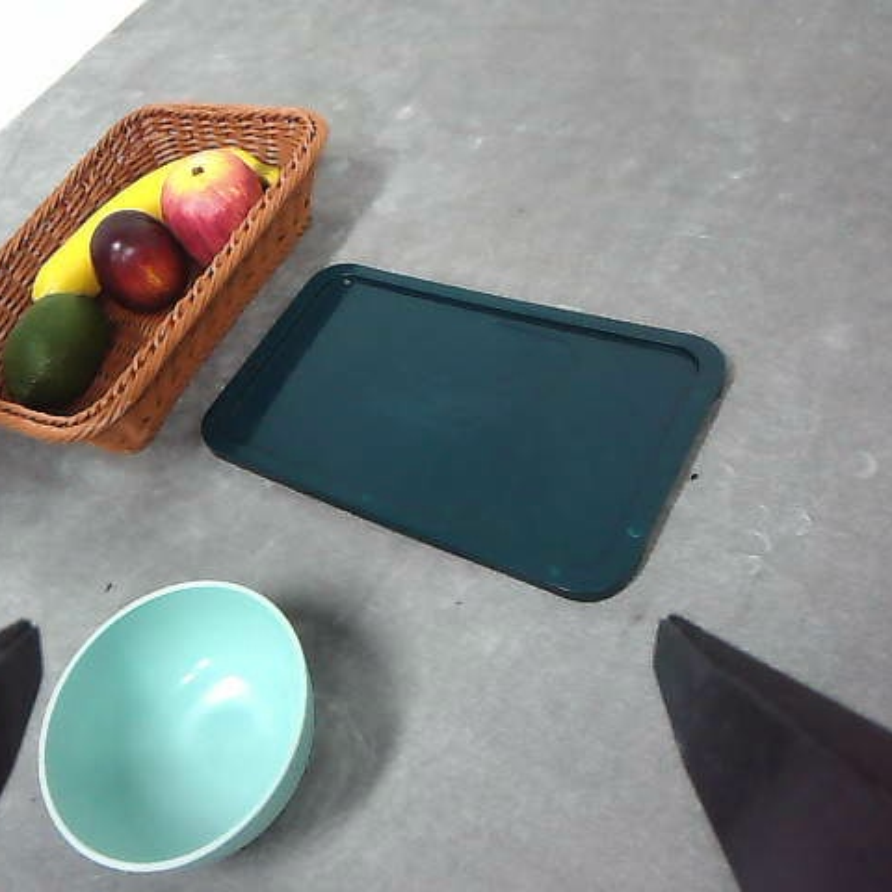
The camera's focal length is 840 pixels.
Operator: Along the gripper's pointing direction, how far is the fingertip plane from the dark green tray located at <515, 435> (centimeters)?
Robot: 31.2
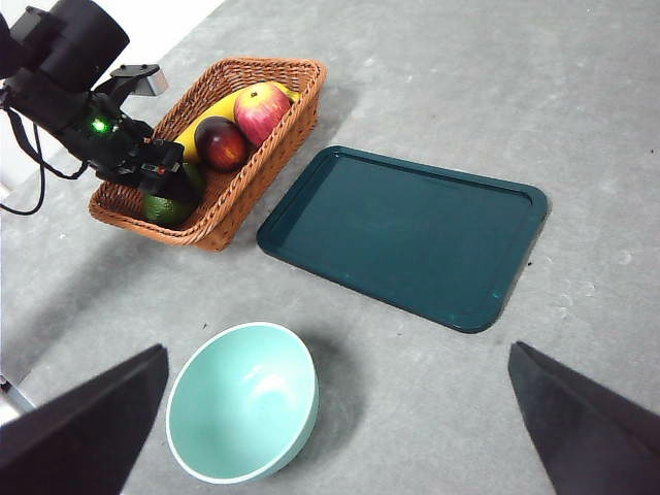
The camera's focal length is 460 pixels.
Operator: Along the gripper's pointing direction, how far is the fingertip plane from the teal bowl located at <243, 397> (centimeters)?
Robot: 22.2
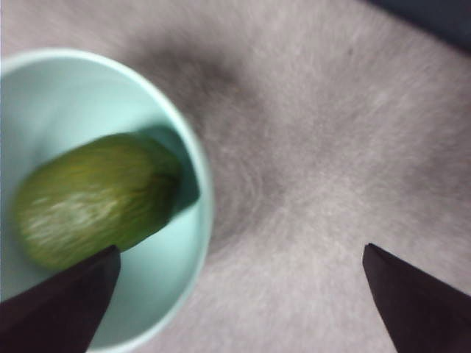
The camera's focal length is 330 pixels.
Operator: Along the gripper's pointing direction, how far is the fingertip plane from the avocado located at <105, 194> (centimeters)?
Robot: 1.3
